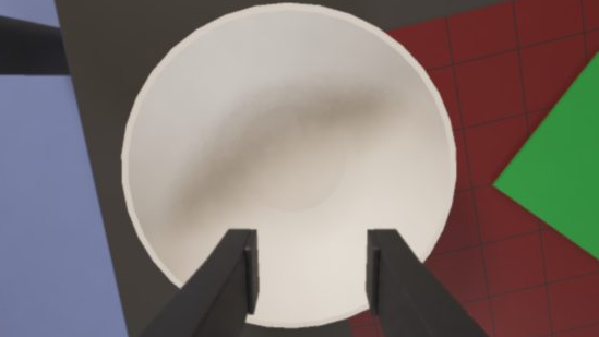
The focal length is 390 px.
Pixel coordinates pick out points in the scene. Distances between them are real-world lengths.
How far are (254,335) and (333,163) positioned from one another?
13.4 cm

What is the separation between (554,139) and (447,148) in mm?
98

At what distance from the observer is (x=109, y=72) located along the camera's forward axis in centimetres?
23.1

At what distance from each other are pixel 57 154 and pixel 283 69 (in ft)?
2.744

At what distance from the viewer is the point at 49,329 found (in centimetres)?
96.9

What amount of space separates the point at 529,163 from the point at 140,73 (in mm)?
247

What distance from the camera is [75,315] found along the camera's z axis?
3.152 ft

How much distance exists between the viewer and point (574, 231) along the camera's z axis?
256 mm

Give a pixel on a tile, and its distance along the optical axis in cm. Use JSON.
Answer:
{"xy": [590, 161], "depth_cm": 24.5}

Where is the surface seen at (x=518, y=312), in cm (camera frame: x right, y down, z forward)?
(15.3, 10.0, 27.3)

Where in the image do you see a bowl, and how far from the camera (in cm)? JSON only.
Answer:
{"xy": [288, 155], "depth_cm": 24.0}

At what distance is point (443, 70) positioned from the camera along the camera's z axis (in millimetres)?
233

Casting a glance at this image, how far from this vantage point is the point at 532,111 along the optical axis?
240 mm

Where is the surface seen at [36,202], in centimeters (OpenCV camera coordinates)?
(-59.8, 7.7, 89.3)

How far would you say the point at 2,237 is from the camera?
911 millimetres

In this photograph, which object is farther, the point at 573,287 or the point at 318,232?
the point at 573,287

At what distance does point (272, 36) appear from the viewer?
199mm
